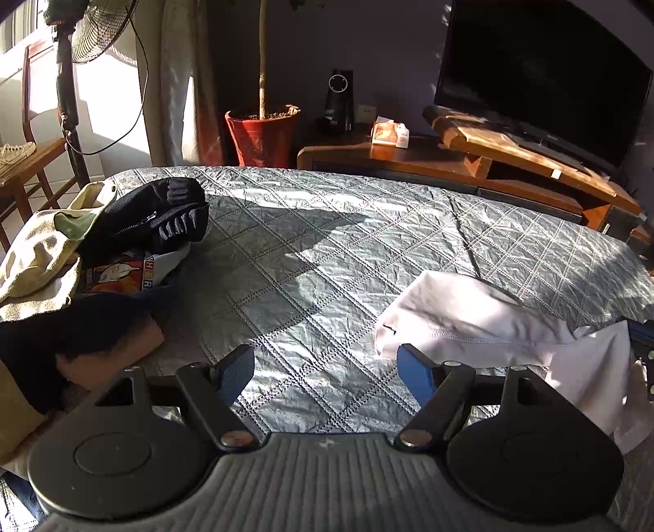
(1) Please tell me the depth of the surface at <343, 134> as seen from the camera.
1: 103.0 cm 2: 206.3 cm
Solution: 1
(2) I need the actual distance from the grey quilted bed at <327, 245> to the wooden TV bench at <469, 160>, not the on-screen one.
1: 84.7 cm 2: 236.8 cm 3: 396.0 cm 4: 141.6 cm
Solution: 1
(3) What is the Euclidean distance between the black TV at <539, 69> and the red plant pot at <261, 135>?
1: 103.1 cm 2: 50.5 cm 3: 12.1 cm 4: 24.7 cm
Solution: 1
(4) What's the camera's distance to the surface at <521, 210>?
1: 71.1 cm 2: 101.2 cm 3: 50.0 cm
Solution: 3
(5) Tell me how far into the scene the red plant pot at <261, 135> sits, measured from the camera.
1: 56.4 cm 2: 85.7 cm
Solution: 2
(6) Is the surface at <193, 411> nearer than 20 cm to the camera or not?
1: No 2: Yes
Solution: 2
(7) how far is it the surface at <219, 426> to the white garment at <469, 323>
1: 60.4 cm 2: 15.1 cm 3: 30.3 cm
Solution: 3
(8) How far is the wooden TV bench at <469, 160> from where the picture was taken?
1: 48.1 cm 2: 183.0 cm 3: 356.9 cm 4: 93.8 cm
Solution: 4
